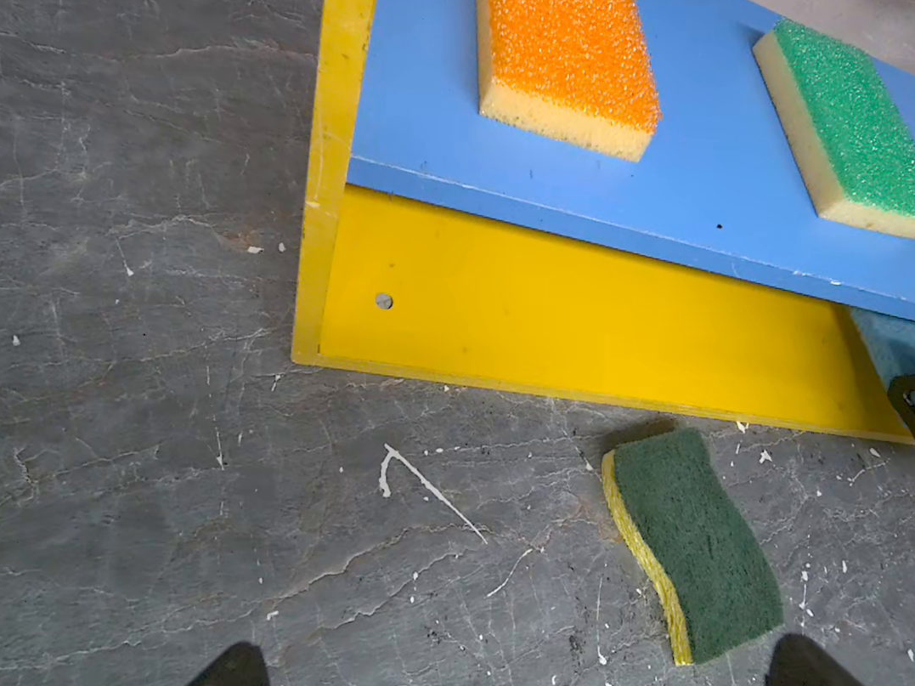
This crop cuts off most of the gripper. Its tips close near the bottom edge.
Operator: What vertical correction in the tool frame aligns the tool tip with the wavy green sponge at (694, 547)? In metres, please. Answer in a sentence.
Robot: It's 0.138 m down.
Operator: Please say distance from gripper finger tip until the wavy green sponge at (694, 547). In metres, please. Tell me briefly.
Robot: approx 0.240 m
